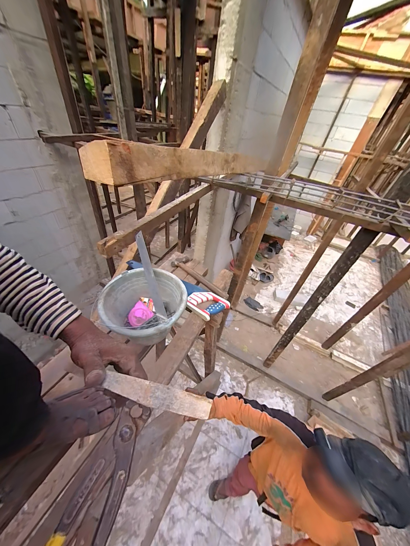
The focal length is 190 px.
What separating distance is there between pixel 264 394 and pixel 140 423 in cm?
203.9

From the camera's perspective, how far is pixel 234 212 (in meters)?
2.148

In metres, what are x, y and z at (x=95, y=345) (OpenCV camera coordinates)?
(-0.159, 0.105, 0.275)

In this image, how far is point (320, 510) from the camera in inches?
23.36

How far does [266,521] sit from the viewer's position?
1287mm

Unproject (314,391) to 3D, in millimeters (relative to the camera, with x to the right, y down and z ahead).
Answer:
(1108, 1199, 1900)

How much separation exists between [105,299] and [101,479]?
0.432 metres

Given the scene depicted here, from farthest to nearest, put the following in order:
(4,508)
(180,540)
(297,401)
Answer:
1. (297,401)
2. (180,540)
3. (4,508)

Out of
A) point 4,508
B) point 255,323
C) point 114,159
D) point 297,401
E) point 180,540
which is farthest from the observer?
point 255,323

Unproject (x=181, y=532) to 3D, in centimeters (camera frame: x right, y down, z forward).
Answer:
(-15.4, 168.0, 121.9)

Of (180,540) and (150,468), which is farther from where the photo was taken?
(150,468)

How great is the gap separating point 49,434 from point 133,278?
39.8 centimetres

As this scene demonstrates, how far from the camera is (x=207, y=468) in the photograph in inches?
56.62

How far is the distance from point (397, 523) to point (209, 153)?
3.459 ft

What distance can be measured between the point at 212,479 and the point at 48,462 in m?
1.551

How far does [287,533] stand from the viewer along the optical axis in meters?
1.213

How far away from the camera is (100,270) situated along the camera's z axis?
2382 mm

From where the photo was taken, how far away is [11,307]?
27.4 centimetres

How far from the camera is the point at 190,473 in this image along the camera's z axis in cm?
142.6

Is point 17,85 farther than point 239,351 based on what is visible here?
No

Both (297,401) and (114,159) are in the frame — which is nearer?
(114,159)

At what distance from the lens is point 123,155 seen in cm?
30.9

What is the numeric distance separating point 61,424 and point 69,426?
0.016 meters
